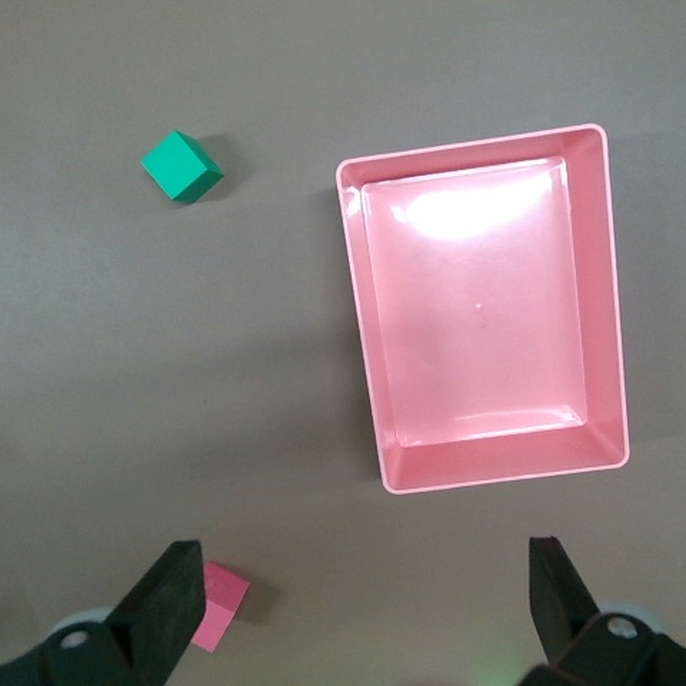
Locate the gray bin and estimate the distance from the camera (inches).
no gray bin visible
left/right distance from the fingertips to the pink bin at column 600, row 309
right by 8.2 inches
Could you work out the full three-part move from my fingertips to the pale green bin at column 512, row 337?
no pale green bin visible
